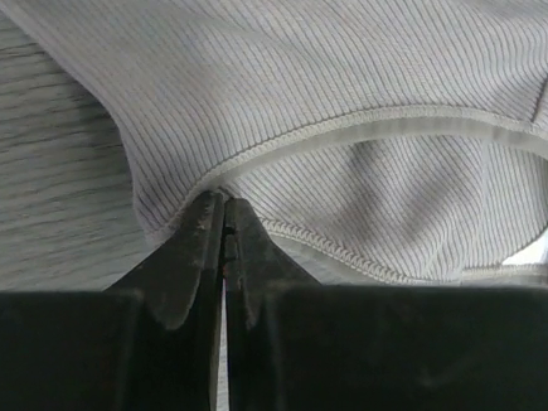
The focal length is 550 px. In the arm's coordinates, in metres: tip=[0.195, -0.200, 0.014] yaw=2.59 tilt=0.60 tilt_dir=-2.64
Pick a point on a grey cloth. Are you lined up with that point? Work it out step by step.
Grey cloth: at (314, 0)
Where the gripper would land if it went straight down: (221, 207)
Error right in the image: about 0.023 m
Error up in the image: about 0.054 m
Image right, in the arm's axes = (cos(yaw), sin(yaw)) = (cos(2.59), sin(2.59)) = (-0.852, 0.524)
Image up, in the arm's axes = (-sin(yaw), cos(yaw)) = (-0.524, -0.852)
Move = error right * image right + error up * image up = 0.023 * (-0.852, 0.524) + 0.054 * (-0.524, -0.852) = (-0.048, -0.034) m
Target = tip + move = (0.195, -0.200) + (-0.048, -0.034) = (0.147, -0.234) m
Distance to move = sqrt((-0.048)^2 + (-0.034)^2) = 0.059 m
Lined up (within 0.02 m)? 0.059 >= 0.02, so no
